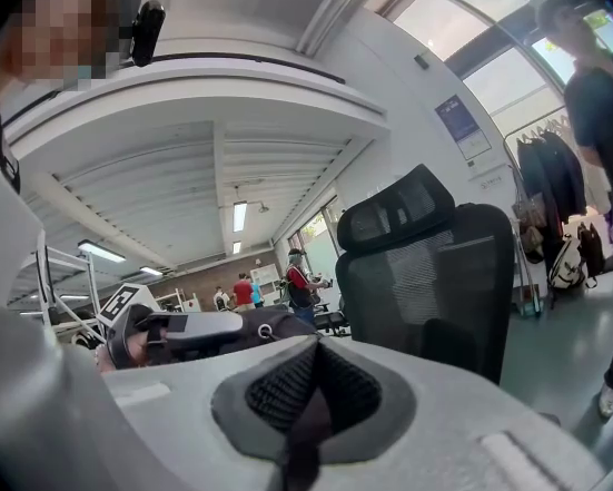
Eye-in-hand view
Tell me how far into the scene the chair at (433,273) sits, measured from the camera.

From where the picture was taken, the chair at (433,273) is about 34.0 centimetres away.

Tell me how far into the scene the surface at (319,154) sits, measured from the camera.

From where the picture was taken, the surface at (319,154) is about 249.9 centimetres away.

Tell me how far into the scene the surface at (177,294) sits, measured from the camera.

From where the picture was taken, the surface at (177,294) is about 395.6 centimetres away.

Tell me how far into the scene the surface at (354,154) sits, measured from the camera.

From where the picture was taken, the surface at (354,154) is about 240.0 centimetres away.

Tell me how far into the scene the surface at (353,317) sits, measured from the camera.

From where the picture was taken, the surface at (353,317) is about 55.4 centimetres away.

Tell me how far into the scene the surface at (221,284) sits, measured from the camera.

From where the picture was taken, the surface at (221,284) is about 443.9 centimetres away.

